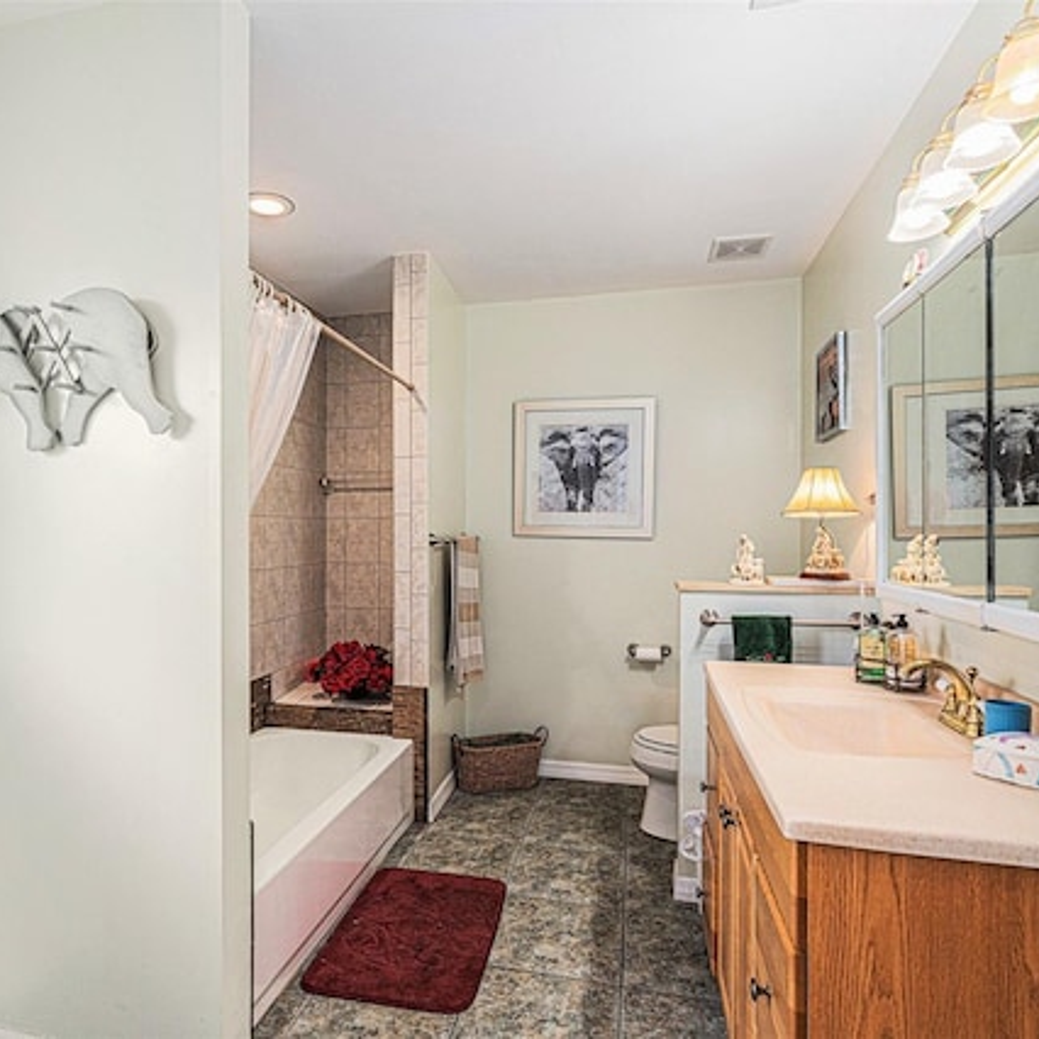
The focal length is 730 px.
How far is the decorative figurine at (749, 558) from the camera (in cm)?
274.0
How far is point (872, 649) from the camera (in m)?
1.932
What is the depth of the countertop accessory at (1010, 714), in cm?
135.2
